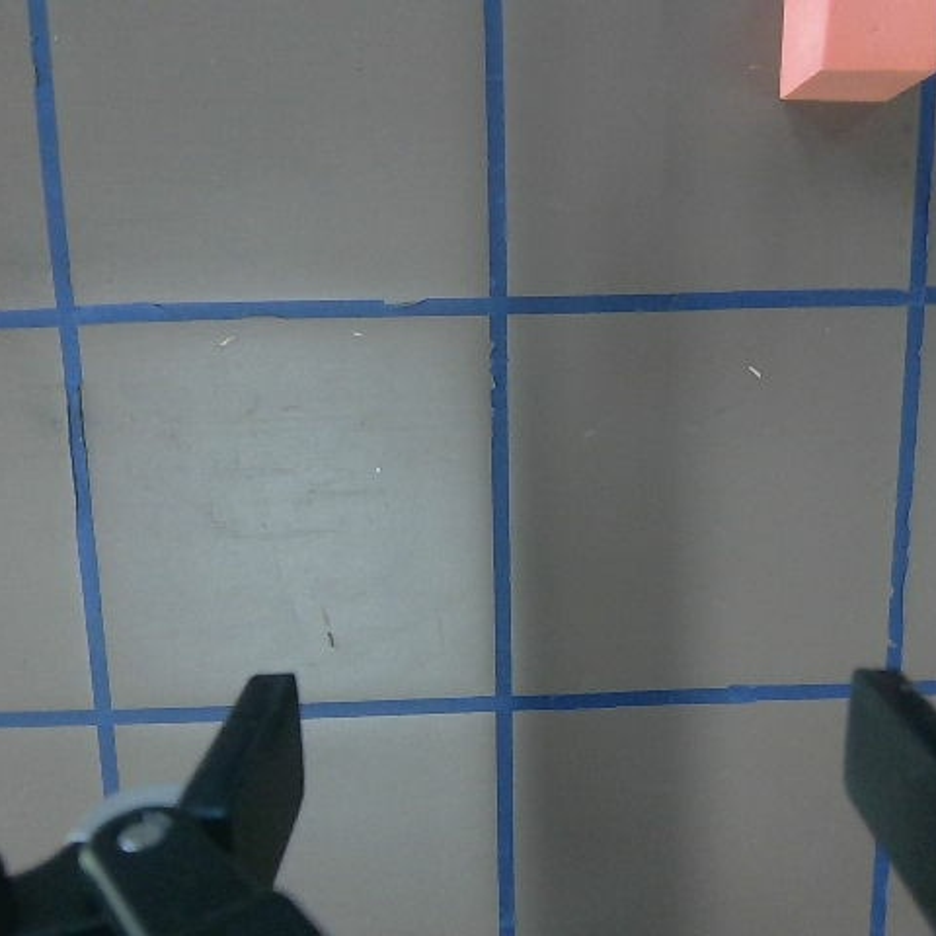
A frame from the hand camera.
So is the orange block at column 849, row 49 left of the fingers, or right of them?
Right.
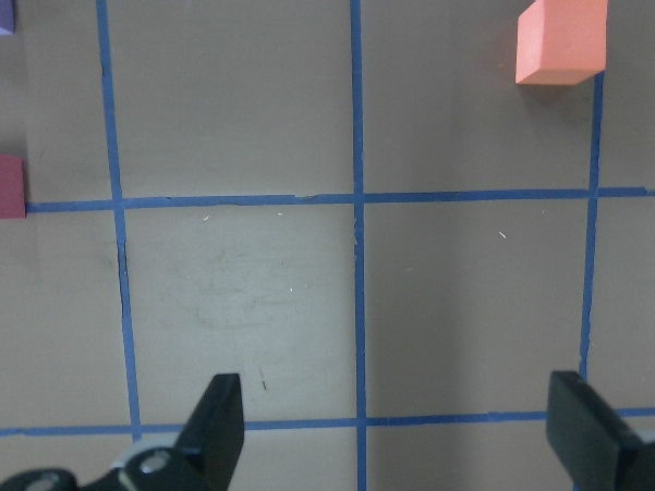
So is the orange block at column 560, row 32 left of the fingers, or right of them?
Right.
